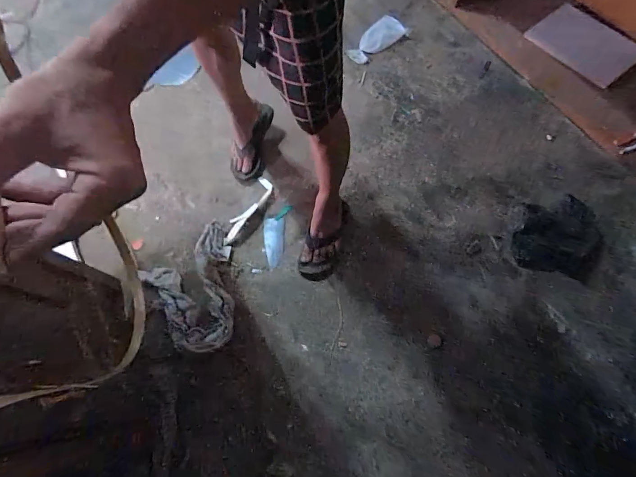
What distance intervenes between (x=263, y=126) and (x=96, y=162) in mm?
1027

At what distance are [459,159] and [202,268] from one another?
0.894m

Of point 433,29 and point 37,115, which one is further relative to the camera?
point 433,29

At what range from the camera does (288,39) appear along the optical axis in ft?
1.644

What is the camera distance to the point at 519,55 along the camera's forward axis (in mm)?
1343

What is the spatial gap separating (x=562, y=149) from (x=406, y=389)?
2.859 feet

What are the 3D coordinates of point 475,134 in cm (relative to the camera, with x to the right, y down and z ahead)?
(55.3, -36.5, 122.4)

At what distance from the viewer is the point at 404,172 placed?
1.138 metres

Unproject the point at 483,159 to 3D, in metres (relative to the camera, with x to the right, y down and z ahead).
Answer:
(0.562, -0.271, 1.188)

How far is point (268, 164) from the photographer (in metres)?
1.190

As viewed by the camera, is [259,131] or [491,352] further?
[259,131]

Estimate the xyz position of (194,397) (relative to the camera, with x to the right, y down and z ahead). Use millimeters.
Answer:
(-312, 404, 937)

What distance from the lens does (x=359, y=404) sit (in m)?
0.900

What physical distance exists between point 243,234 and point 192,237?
0.157m

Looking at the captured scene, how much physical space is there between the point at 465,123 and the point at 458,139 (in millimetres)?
80

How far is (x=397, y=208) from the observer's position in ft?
3.675

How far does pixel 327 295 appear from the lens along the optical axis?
3.344 feet

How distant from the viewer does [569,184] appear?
97.5 centimetres

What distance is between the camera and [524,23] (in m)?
1.350

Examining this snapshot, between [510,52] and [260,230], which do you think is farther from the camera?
[510,52]

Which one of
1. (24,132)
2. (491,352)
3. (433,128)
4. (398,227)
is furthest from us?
(433,128)

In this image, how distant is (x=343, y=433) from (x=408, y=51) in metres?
1.339

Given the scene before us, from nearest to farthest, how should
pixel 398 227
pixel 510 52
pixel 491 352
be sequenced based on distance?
pixel 491 352
pixel 398 227
pixel 510 52
